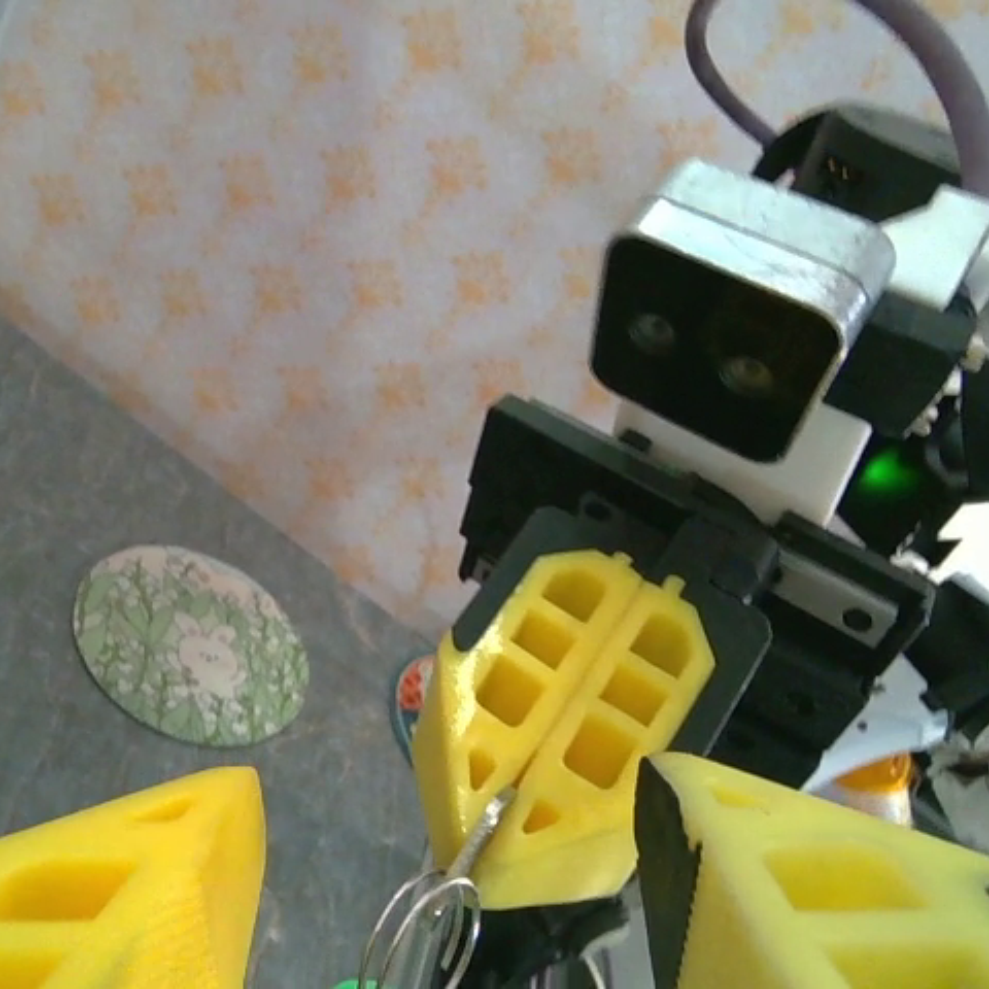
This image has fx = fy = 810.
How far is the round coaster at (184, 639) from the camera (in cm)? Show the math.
Physical span ≈ 17.7 cm
Opposite edges: (79, 591), (301, 702)
Apparent span = sqrt((301 - 79)^2 + (702 - 591)^2) = 248 px
Depth = focal length * physical span / apparent span = 810 * 17.7 / 248 = 57.8 cm
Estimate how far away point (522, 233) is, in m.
0.68
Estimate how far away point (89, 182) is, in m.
0.74
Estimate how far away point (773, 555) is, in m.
0.16
